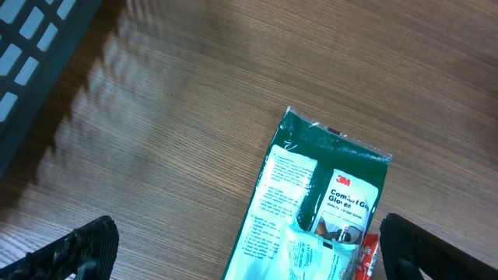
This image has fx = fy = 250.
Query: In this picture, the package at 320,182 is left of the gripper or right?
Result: Right.
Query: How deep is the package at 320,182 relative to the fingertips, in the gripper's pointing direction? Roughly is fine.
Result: 0.15 m.
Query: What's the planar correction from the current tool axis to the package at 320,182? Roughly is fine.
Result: 0.08 m to the right / 0.09 m down.
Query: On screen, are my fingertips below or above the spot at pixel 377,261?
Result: Above.
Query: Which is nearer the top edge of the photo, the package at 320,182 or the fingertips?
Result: The package at 320,182.
